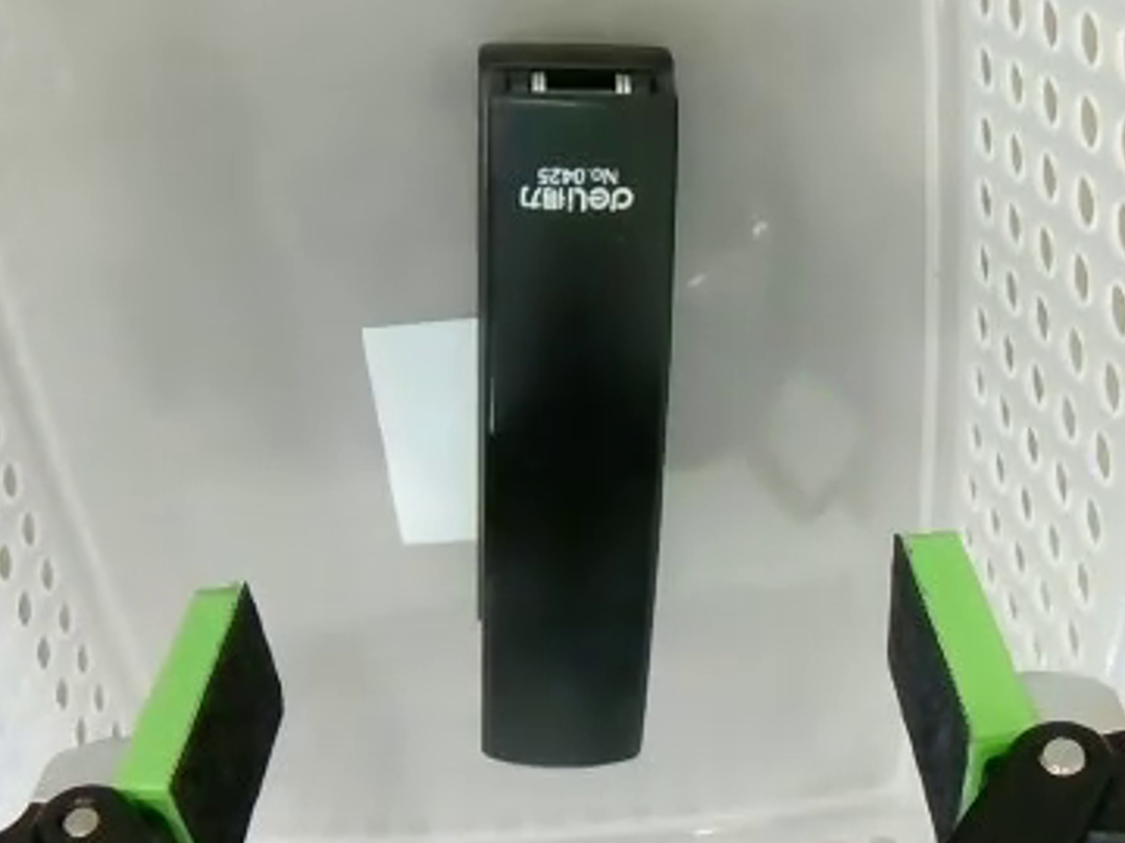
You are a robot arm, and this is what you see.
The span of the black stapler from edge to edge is 0.028 m.
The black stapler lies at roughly 0.167 m from the camera.
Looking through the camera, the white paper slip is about 0.221 m away.
